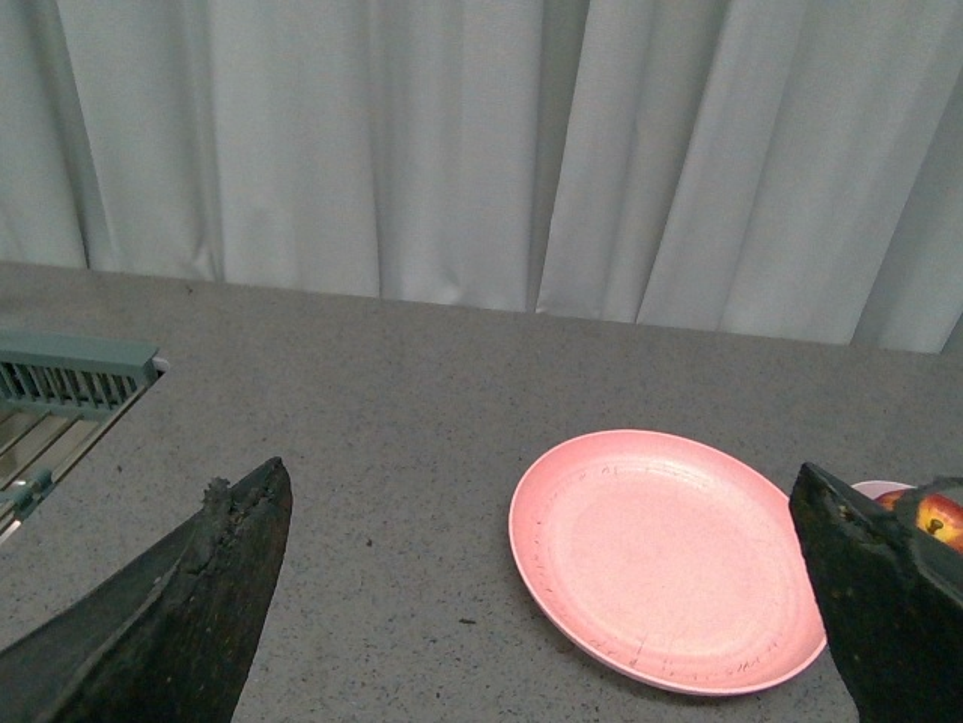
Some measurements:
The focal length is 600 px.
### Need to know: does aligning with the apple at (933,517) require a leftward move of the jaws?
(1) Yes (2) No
2

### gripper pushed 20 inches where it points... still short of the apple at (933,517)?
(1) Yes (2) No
2

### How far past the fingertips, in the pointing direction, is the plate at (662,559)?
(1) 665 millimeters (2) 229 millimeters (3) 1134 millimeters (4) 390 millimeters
2

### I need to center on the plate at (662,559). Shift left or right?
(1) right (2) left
1

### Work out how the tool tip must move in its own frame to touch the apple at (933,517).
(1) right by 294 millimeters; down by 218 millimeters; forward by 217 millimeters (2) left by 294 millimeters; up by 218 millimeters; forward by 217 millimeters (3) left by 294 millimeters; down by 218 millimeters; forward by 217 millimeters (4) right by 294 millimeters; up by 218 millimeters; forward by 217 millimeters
1

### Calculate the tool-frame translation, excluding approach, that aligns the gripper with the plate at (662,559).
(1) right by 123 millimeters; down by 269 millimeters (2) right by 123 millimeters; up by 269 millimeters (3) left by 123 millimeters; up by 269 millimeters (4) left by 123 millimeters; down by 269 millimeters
1

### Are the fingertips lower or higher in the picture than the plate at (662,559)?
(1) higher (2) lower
1

